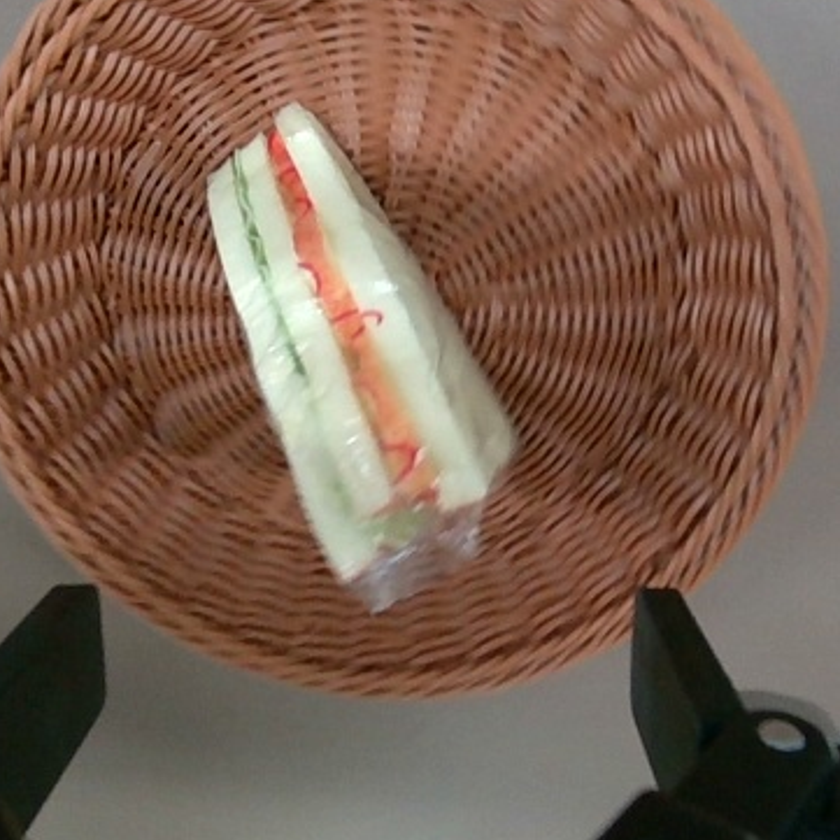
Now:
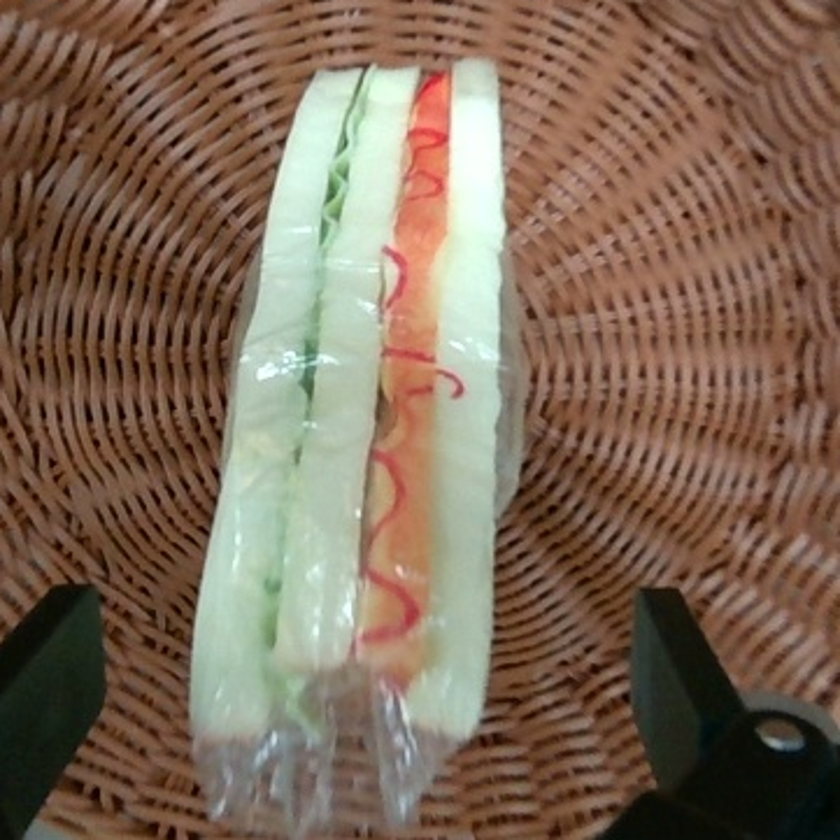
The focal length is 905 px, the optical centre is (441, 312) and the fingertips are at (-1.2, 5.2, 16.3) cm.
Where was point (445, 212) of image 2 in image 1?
[317, 218]
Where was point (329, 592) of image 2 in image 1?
[366, 469]
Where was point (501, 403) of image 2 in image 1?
[406, 310]
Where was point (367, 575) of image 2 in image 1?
[384, 449]
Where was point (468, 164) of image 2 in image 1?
[316, 176]
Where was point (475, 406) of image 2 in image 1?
[392, 320]
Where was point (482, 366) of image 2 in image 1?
[385, 294]
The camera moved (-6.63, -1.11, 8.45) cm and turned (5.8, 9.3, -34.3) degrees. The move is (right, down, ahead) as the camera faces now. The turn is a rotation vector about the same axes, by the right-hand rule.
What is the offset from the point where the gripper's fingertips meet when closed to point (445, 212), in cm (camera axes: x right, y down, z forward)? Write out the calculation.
Same point in image 1: (317, 218)
Lens distortion: small
Without the rotation = (317, 218) rotated by (-5.8, -9.3, 34.3) degrees = (224, 205)
Disparity in x = 224 - 445 = -221 px
Pixels from centre = 224 - 441 = -217 px
Depth = (focal length * move right - pixels from centre * move ahead) / disparity = (905 * (-6.63) - (-217) * 8.45) / (-221) = (-6000.15 - (-1833.65)) / (-221) = -4166.5 / (-221) = 18.9 cm
Right of the camera = (x - centre x) * depth / focal length = (445 - 441) * 18.9 / 905 = 0.1 cm
Down from the camera = (y - centre y) * depth / focal length = (212 - 312) * 18.9 / 905 = -2.1 cm
From the fingertips = (right, down, depth) - fingertips = (0.1, -2.1, 18.9) - (-1.2, 5.2, 16.3) = (1.3, -7.3, 2.6) cm
Would the fingertips close on that exact spot? no
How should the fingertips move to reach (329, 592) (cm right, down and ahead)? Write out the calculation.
Same point in image 1: (366, 469)
Lens distortion: small
Without the rotation = (366, 469) rotated by (-5.8, -9.3, 34.3) degrees = (112, 449)
Disparity in x = 112 - 329 = -217 px
Pixels from centre = 112 - 441 = -329 px
Depth = (focal length * move right - pixels from centre * move ahead) / disparity = (905 * (-6.63) - (-329) * 8.45) / (-217) = (-6000.15 - (-2780.05)) / (-217) = -3220.1 / (-217) = 14.8 cm
Right of the camera = (x - centre x) * depth / focal length = (329 - 441) * 14.8 / 905 = -1.8 cm
Down from the camera = (y - centre y) * depth / focal length = (592 - 312) * 14.8 / 905 = 4.6 cm
From the fingertips = (right, down, depth) - fingertips = (-1.8, 4.6, 14.8) - (-1.2, 5.2, 16.3) = (-0.6, -0.6, -1.5) cm
Would the fingertips close on that exact spot? yes
